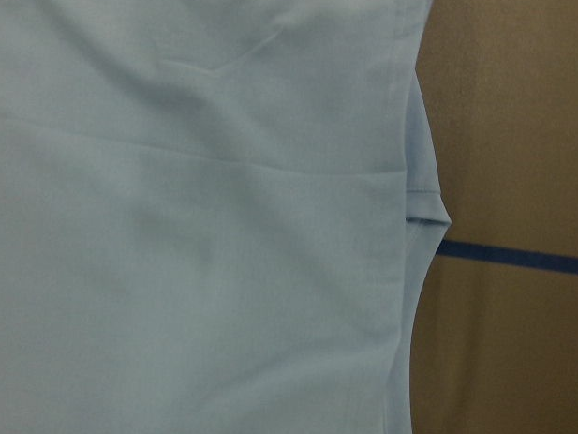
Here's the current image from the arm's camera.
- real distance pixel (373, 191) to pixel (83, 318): 20.0cm
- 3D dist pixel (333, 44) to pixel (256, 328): 18.7cm
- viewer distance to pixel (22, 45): 30.9cm
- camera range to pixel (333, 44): 28.1cm
